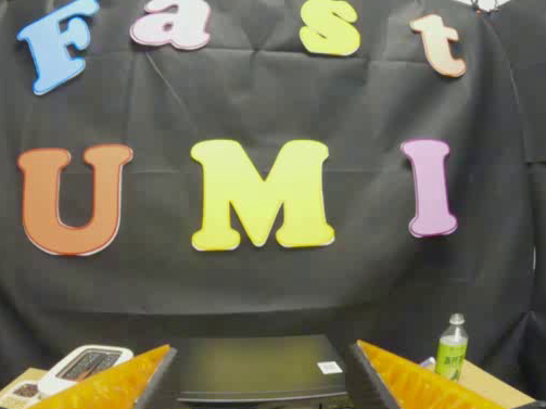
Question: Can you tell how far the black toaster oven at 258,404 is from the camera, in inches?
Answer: 14.3 inches

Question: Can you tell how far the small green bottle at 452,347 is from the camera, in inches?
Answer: 22.1 inches

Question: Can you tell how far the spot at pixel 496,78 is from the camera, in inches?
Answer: 38.6 inches

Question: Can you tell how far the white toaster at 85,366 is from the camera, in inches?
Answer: 18.5 inches

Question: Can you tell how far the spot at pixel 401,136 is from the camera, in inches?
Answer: 36.3 inches

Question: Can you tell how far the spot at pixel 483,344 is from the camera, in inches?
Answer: 34.0 inches

